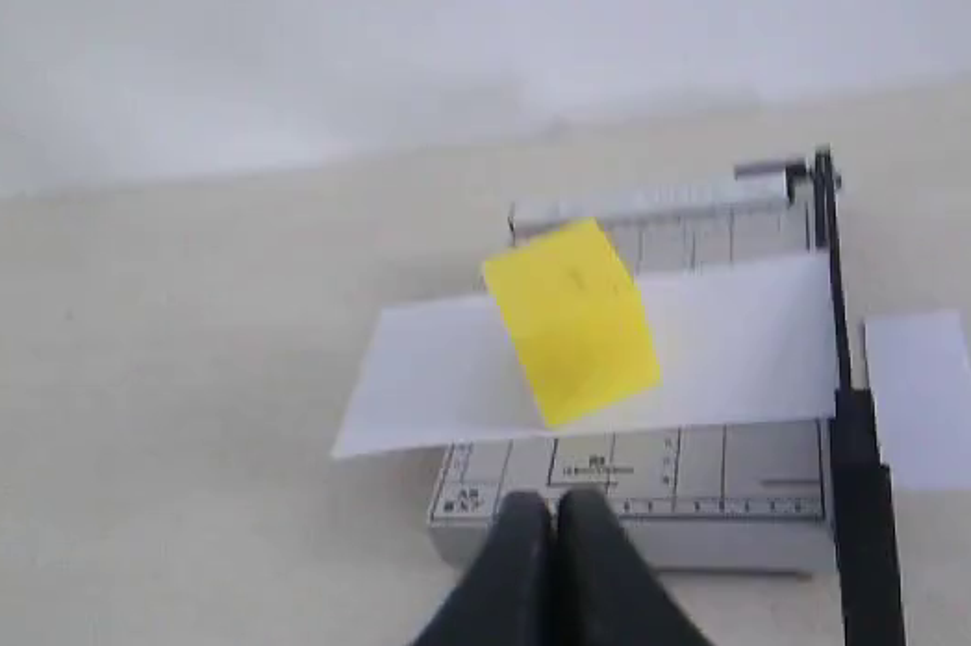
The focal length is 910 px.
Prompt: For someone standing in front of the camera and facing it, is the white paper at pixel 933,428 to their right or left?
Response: left

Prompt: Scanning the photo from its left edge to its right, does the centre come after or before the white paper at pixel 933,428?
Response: before

